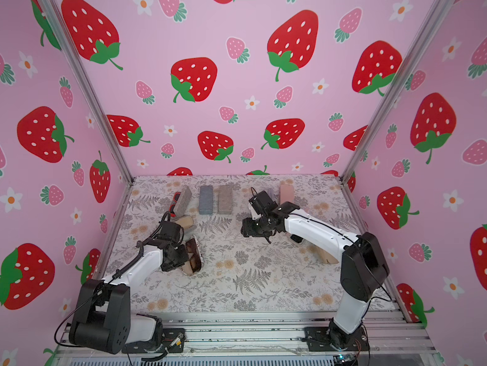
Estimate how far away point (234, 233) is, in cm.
102.4
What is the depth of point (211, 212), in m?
1.073
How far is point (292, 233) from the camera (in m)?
0.633
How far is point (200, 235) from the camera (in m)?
1.015
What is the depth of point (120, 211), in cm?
115.9
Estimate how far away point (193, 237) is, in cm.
93.9
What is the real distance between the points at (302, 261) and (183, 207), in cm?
57.5
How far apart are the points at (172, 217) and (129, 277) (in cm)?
56.9
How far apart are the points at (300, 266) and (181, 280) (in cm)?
48.3
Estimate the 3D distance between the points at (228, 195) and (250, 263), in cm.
35.7
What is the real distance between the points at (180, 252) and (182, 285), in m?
0.155
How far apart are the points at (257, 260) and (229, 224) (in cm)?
21.5
